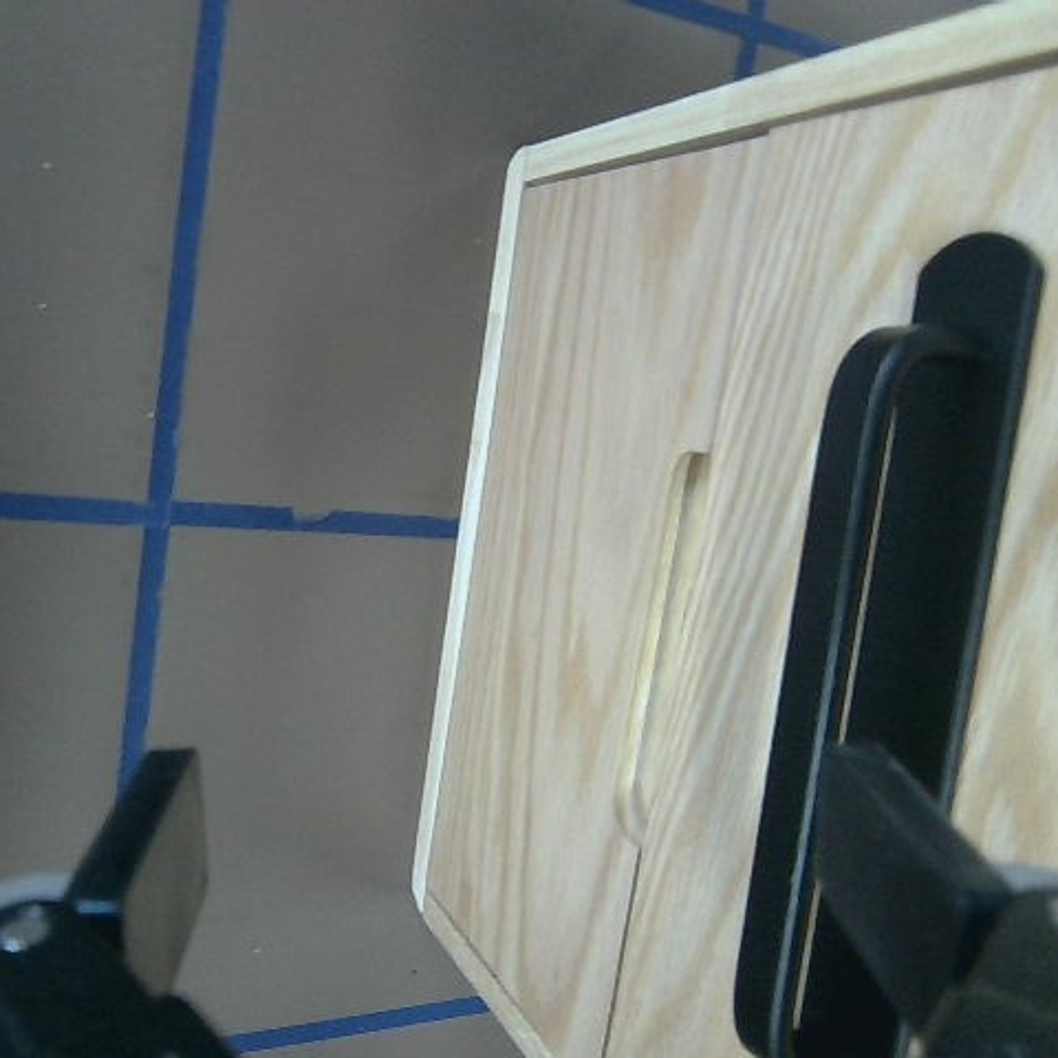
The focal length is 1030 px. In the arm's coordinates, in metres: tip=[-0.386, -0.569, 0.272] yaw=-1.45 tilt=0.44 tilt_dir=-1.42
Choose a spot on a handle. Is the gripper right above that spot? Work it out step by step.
Handle: pixel (929, 395)
Where the gripper would land: (185, 506)
Offset right in the image ≈ 0.119 m
Offset up in the image ≈ 0.052 m
Image right, in the arm's axes = (cos(yaw), sin(yaw)) = (cos(-1.45), sin(-1.45)) = (0.121, -0.993)
Image up, in the arm's axes = (-sin(yaw), cos(yaw)) = (0.993, 0.121)
Move = offset right * image right + offset up * image up = 0.119 * (0.121, -0.993) + 0.052 * (0.993, 0.121) = (0.066, -0.112) m
Target = tip + move = (-0.386, -0.569) + (0.066, -0.112) = (-0.320, -0.681) m
Distance to move = sqrt(0.066^2 + (-0.112)^2) = 0.130 m
Lined up (within 0.02 m)? 0.130 >= 0.02, so no
